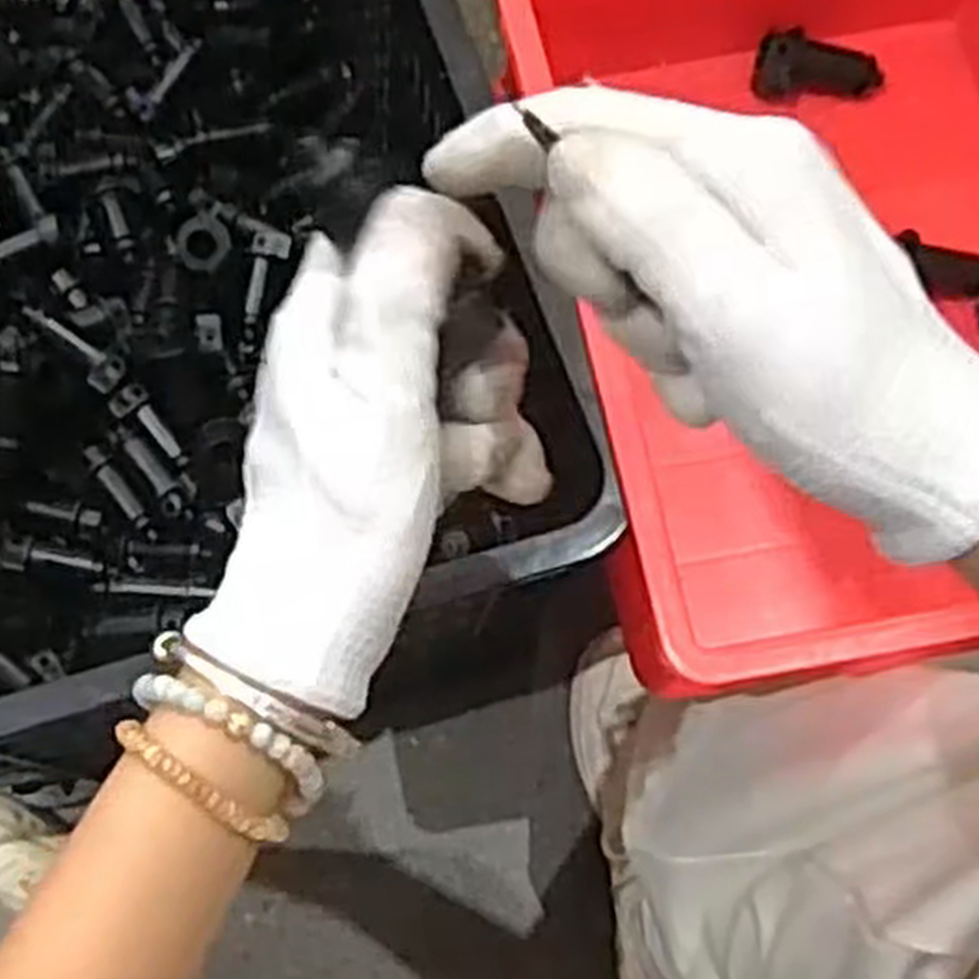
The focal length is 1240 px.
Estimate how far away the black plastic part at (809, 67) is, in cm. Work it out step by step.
Edge pixels: (751, 72), (883, 72)
Real size: about 6.7 cm
Size in the image = 883 - 751 = 132 px
Depth = focal length * real size / size in the image = 1240 * 6.7 / 132 = 62.9 cm
